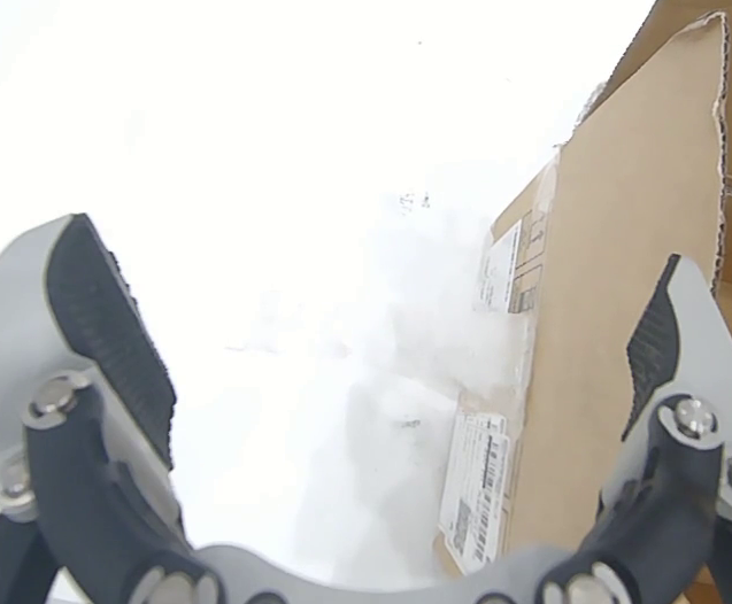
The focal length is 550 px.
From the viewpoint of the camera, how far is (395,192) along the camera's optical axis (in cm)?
42.5

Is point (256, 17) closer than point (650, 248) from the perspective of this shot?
No

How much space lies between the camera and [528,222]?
304mm

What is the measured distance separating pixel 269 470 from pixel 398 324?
136 mm

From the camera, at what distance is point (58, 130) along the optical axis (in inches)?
16.53

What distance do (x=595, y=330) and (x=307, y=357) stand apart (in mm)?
250

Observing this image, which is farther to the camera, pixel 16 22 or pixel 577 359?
pixel 16 22

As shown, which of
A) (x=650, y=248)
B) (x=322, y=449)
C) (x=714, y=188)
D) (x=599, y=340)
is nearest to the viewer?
(x=714, y=188)

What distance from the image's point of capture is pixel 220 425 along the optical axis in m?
0.40

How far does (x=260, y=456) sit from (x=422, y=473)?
0.374ft

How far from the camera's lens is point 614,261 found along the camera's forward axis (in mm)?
185

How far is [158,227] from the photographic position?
1.359 feet

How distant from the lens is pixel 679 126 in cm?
15.4

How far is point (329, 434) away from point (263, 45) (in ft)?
1.02

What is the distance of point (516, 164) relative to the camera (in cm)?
43.2

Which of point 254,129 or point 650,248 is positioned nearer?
point 650,248

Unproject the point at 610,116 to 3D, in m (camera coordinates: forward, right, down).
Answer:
(0.209, 0.099, -0.074)

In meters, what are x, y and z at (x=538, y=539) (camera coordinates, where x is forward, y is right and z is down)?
(0.212, 0.064, 0.088)

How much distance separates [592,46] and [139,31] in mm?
386

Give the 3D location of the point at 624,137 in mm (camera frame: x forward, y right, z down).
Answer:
(192, 95, -60)

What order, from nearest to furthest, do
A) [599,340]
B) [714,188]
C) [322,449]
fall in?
[714,188], [599,340], [322,449]

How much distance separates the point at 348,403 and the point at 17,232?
27.7cm

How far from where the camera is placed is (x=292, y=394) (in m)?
0.40
